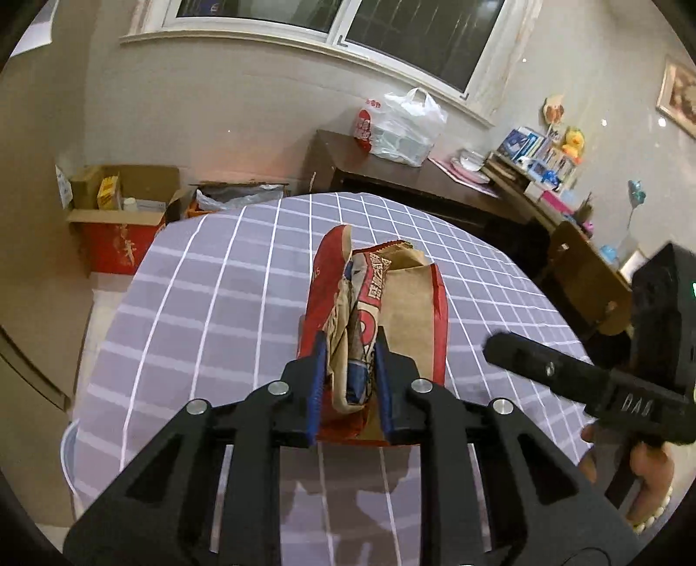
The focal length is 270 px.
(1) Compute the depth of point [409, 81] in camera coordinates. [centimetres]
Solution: about 83 cm
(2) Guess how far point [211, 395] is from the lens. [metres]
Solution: about 0.13 m
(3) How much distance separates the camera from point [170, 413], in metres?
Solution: about 0.11 m
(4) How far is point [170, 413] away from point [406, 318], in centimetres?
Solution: about 14 cm
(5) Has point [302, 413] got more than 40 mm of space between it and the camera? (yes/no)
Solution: yes
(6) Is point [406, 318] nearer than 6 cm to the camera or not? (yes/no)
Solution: no
